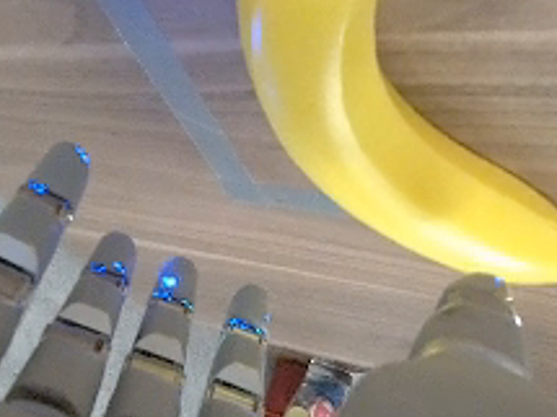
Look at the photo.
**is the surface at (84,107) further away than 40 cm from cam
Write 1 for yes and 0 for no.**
0

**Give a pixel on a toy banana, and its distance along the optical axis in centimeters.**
(363,68), 16 cm

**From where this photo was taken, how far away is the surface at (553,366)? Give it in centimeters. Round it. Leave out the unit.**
35

